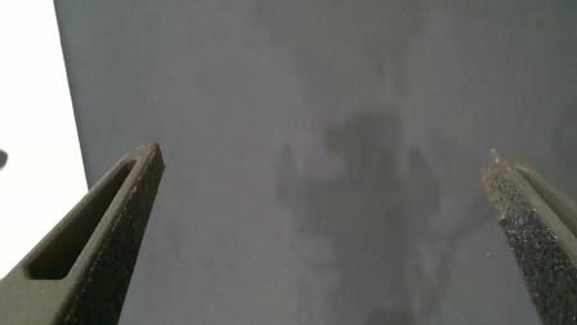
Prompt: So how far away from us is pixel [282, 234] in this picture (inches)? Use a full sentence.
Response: Looking through the camera, pixel [282, 234] is about 14.5 inches away.

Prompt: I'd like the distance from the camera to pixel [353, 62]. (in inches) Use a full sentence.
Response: From the lens, pixel [353, 62] is about 13.3 inches away.

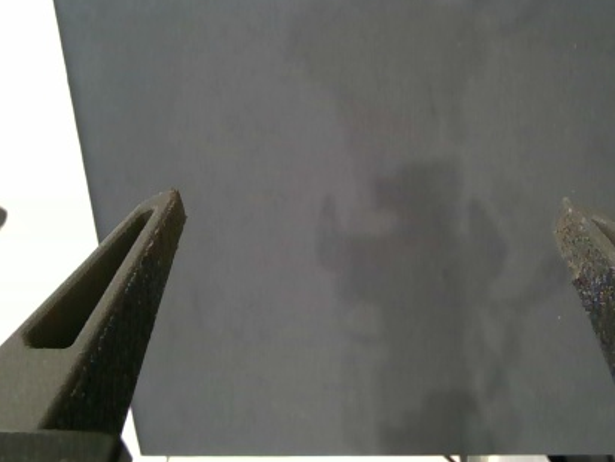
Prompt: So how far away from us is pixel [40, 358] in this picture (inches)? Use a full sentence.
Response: Looking through the camera, pixel [40, 358] is about 3.0 inches away.

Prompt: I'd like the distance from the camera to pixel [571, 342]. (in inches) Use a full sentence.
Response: From the lens, pixel [571, 342] is about 13.3 inches away.

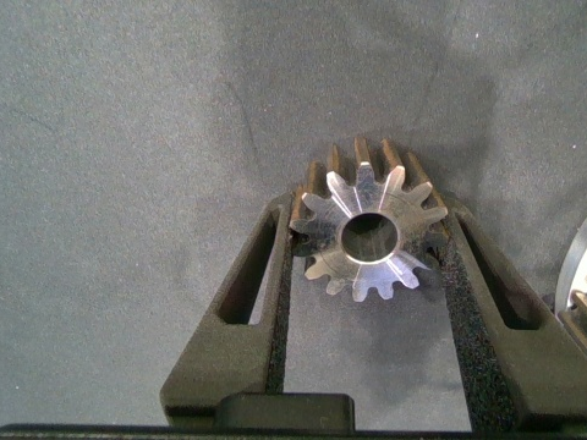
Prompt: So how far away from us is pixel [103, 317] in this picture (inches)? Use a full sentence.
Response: Looking through the camera, pixel [103, 317] is about 6.2 inches away.

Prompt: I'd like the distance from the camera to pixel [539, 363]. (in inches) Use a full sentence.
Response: From the lens, pixel [539, 363] is about 2.6 inches away.

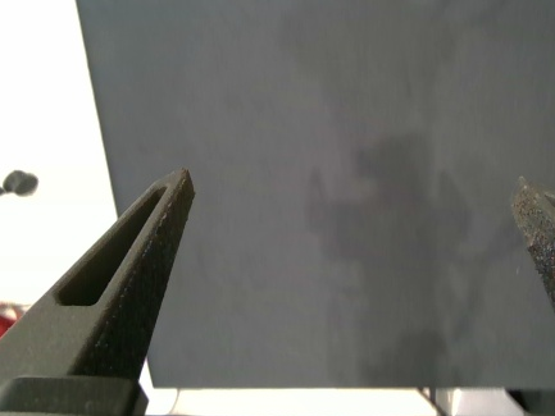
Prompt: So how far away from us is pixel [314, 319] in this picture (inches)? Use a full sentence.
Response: Looking through the camera, pixel [314, 319] is about 15.0 inches away.

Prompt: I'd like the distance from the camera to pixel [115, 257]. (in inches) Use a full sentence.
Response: From the lens, pixel [115, 257] is about 3.7 inches away.

